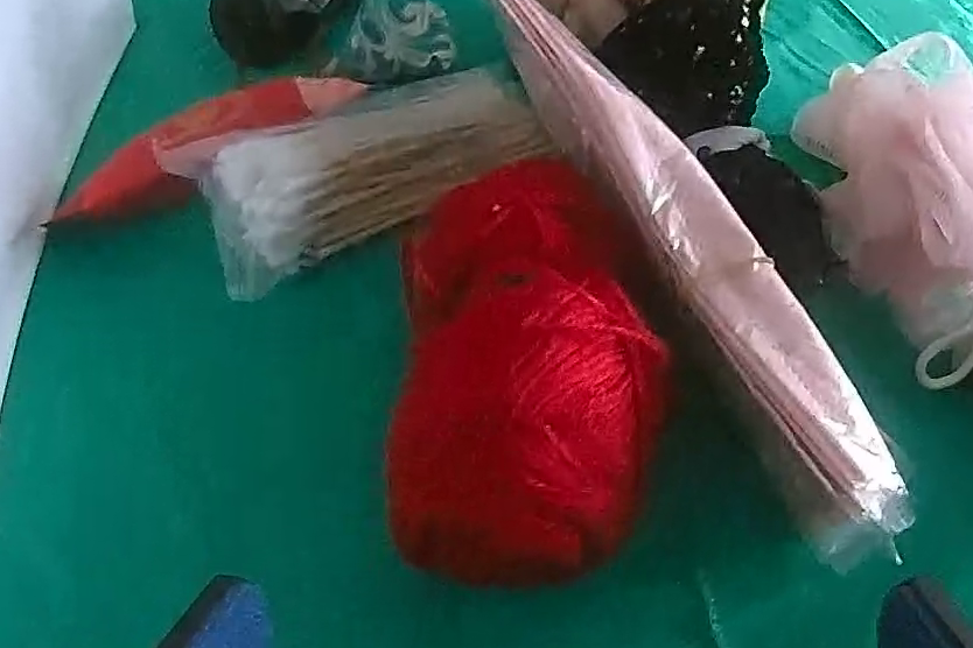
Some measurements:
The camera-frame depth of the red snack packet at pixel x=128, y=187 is 21 cm.
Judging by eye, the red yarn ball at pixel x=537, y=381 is 15 cm from the camera.
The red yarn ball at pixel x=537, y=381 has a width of 6 cm.
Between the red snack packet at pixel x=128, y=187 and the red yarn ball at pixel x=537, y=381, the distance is 18 cm.
